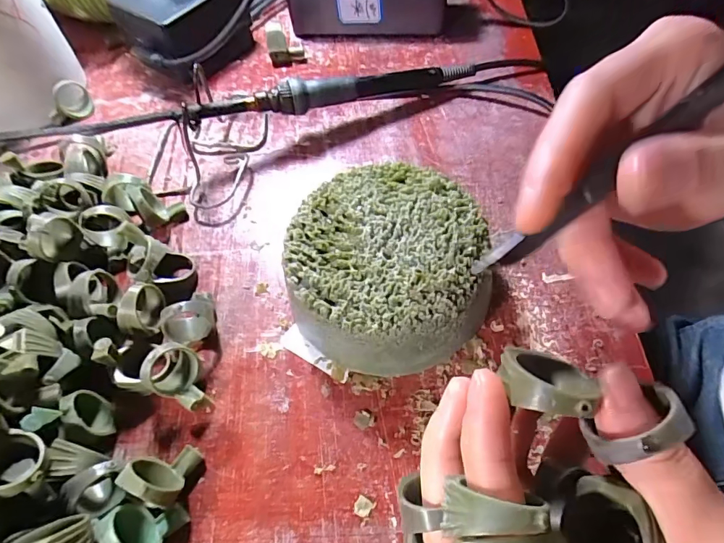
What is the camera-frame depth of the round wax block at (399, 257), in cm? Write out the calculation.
Edge pixels: (386, 162), (386, 378)
Physical size across the view ≈ 11.2 cm
Apparent size = 378 - 162 = 216 px
Focal length ≈ 440 px
Depth = focal length * physical size / apparent size = 440 * 11.2 / 216 = 22.8 cm
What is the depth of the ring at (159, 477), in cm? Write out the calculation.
Edge pixels: (115, 482), (203, 462)
Physical size across the view ≈ 3.9 cm
Apparent size = sqrt((203 - 115)^2 + (482 - 462)^2) = 90 px
Depth = focal length * physical size / apparent size = 440 * 3.9 / 90 = 19.1 cm
